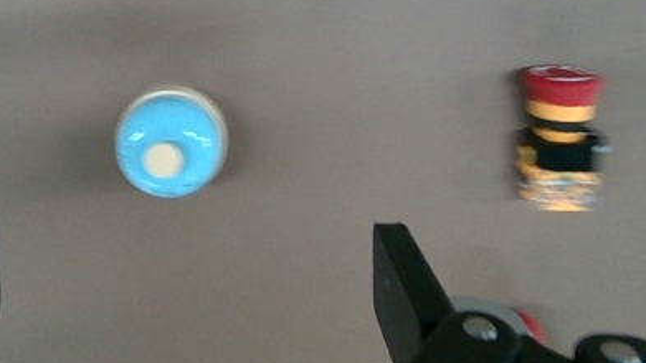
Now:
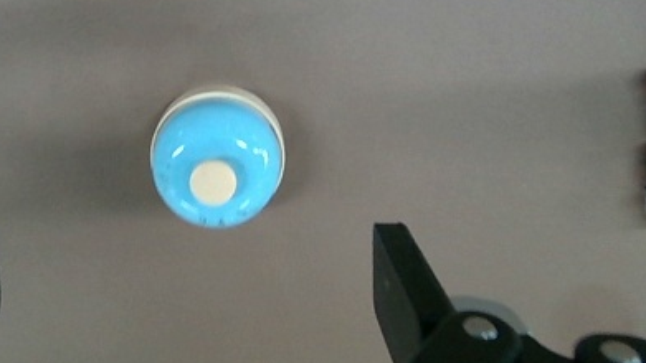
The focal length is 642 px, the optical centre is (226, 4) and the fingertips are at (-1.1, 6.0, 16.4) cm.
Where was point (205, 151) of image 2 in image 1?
[157, 137]
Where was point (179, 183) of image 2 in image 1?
[137, 163]
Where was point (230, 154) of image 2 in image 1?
[176, 139]
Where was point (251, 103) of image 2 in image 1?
[196, 98]
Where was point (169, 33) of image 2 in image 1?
[131, 44]
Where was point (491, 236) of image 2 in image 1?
[393, 207]
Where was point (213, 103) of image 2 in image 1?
[165, 99]
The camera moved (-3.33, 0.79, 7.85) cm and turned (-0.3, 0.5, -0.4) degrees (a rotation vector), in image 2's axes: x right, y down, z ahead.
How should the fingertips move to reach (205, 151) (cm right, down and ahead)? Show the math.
In image 1: (157, 137)
Lens distortion: small
Corrected for the turn = (157, 137) rotated by (0.3, -0.5, 0.4) degrees = (150, 133)
Disparity in x = 150 - 205 = -55 px
Pixels from centre = 150 - 226 = -76 px
Depth = (focal length * move right - pixels from centre * move ahead) / disparity = (642 * (-3.33) - (-76) * 7.85) / (-55) = (-2137.86 - (-596.6)) / (-55) = -1541.26 / (-55) = 28.0 cm
Right of the camera = (x - centre x) * depth / focal length = (205 - 226) * 28.0 / 642 = -0.9 cm
Down from the camera = (y - centre y) * depth / focal length = (151 - 4) * 28.0 / 642 = 6.4 cm
Offset = (right, down, depth) - fingertips = (-0.9, 6.4, 28.0) - (-1.1, 6.0, 16.4) = (0.2, 0.4, 11.6) cm
Would the fingertips close on that exact spot? no
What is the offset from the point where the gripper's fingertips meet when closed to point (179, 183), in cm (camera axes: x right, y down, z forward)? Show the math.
In image 1: (137, 163)
Lens distortion: small
Corrected for the turn = (137, 163) rotated by (0.3, -0.5, 0.4) degrees = (130, 159)
Disparity in x = 130 - 179 = -49 px
Pixels from centre = 130 - 226 = -96 px
Depth = (focal length * move right - pixels from centre * move ahead) / disparity = (642 * (-3.33) - (-96) * 7.85) / (-49) = (-2137.86 - (-753.6)) / (-49) = -1384.26 / (-49) = 28.3 cm
Right of the camera = (x - centre x) * depth / focal length = (179 - 226) * 28.3 / 642 = -2.1 cm
Down from the camera = (y - centre y) * depth / focal length = (183 - 4) * 28.3 / 642 = 7.9 cm
Offset = (right, down, depth) - fingertips = (-2.1, 7.9, 28.3) - (-1.1, 6.0, 16.4) = (-1.0, 1.9, 11.9) cm
Would the fingertips close on that exact spot? no
